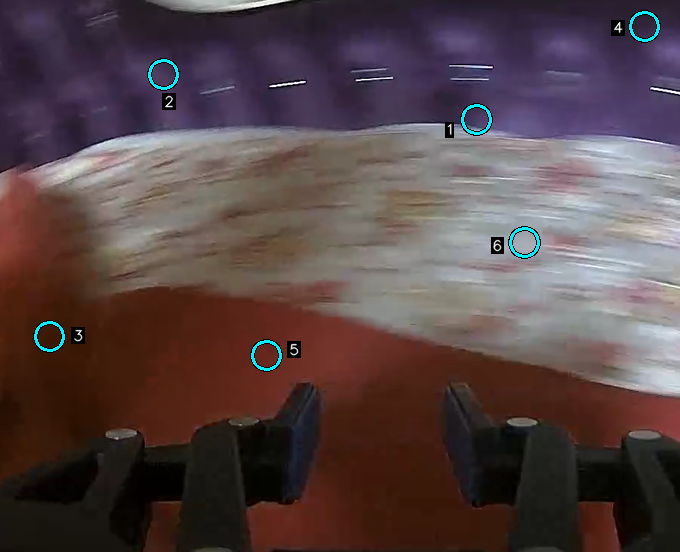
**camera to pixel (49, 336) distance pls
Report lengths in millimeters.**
331

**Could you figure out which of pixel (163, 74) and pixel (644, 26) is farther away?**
pixel (163, 74)

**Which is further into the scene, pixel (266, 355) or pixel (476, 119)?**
pixel (476, 119)

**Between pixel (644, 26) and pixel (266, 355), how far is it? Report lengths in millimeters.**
402

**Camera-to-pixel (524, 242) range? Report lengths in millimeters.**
347

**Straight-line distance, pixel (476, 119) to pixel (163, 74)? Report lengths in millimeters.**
385

